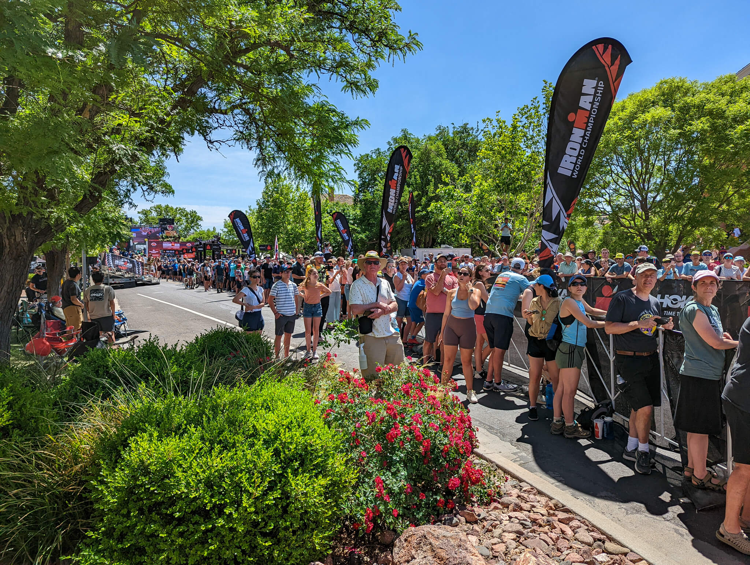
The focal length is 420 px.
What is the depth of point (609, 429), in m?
4.918
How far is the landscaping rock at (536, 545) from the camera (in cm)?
291.2
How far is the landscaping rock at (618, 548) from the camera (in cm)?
290.8
